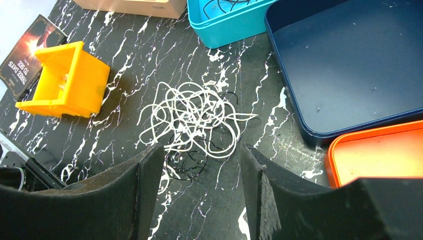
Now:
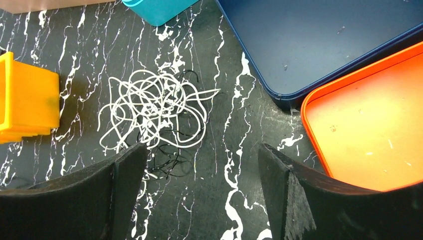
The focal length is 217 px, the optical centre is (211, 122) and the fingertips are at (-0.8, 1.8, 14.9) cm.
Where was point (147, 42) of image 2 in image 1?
[198, 59]
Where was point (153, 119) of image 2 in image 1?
[190, 127]
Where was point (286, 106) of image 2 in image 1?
[313, 143]
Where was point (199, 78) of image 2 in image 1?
[239, 101]
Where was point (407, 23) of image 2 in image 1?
out of view
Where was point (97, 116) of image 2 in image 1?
[136, 112]
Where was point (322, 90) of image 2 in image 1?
[350, 136]
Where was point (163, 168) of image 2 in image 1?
[188, 171]
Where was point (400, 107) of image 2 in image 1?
[415, 166]
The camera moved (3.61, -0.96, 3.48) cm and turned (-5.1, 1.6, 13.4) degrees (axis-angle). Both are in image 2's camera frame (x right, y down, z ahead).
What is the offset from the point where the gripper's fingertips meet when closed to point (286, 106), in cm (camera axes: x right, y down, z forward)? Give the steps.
Same point in image 1: (313, 143)
Lens distortion: small
With the camera's turn undone = (313, 143) rotated by (5.1, -1.6, -13.4) degrees = (306, 100)
Parallax in x = 306 − 286 = 20 px
Pixels from centre = 306 − 211 = 95 px
Depth = (focal length × move right − pixels from centre × move ahead) ÷ parallax = (217 × 3.61 − 95 × 3.48) ÷ 20 = (783.37 − 330.6) ÷ 20 = 452.77 ÷ 20 = 22.6 cm
Right of the camera = (x − centre x) × depth ÷ focal length = (286 − 211) × 22.6 ÷ 217 = 7.8 cm
Down from the camera = (y − centre y) × depth ÷ focal length = (106 − 122) × 22.6 ÷ 217 = -1.7 cm
From the fingertips = (right, down, depth) − fingertips = (7.8, -1.7, 22.6) − (-0.8, 1.8, 14.9) = (8.6, -3.5, 7.7) cm
Is that point where the fingertips would close? no
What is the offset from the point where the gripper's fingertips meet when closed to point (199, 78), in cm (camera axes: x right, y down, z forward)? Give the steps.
Same point in image 1: (239, 101)
Lens distortion: small
With the camera's turn undone = (239, 101) rotated by (5.1, -1.6, -13.4) degrees = (225, 76)
Parallax in x = 225 − 199 = 26 px
Pixels from centre = 225 − 211 = 14 px
Depth = (focal length × move right − pixels from centre × move ahead) ÷ parallax = (217 × 3.61 − 14 × 3.48) ÷ 26 = (783.37 − 48.72) ÷ 26 = 734.65 ÷ 26 = 28.3 cm
Right of the camera = (x − centre x) × depth ÷ focal length = (199 − 211) × 28.3 ÷ 217 = -1.6 cm
Down from the camera = (y − centre y) × depth ÷ focal length = (78 − 122) × 28.3 ÷ 217 = -5.7 cm
From the fingertips = (right, down, depth) − fingertips = (-1.6, -5.7, 28.3) − (-0.8, 1.8, 14.9) = (-0.8, -7.5, 13.4) cm
Is that point where the fingertips would close? no
